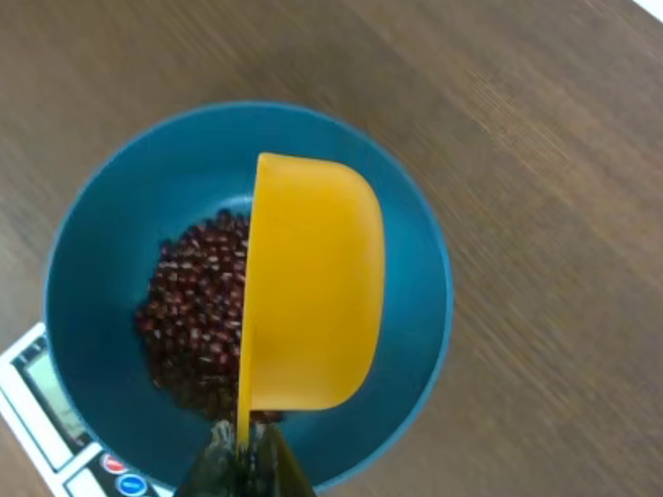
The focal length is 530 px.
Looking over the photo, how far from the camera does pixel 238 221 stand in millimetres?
283

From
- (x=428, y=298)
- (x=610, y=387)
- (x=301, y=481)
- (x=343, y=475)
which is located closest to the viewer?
(x=301, y=481)

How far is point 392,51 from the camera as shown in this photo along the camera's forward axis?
1.227ft

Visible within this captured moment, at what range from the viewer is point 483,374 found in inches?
12.34

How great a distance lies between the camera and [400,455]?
296mm

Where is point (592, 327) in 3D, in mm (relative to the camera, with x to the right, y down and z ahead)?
(148, 46, 327)

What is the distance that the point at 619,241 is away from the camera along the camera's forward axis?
34.4 cm

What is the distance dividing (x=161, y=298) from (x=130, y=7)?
238mm

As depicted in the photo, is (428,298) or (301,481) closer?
(301,481)

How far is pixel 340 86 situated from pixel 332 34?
43 mm

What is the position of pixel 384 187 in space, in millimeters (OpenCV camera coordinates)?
(22, -27, 240)

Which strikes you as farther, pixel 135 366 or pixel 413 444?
pixel 413 444

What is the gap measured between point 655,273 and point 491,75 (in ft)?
0.520

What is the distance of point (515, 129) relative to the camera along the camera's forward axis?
0.362 metres

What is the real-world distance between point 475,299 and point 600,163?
12.3 centimetres

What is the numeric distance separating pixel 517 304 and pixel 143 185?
22.3 centimetres

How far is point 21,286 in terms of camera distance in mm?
306

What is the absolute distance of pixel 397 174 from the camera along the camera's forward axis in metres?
0.233

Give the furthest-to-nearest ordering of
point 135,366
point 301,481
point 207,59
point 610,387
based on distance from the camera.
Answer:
point 207,59, point 610,387, point 135,366, point 301,481

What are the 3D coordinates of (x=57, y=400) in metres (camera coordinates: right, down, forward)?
(-0.151, 0.085, 0.272)

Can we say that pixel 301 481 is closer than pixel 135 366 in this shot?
Yes

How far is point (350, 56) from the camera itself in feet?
1.216

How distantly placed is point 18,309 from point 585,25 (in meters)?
0.421
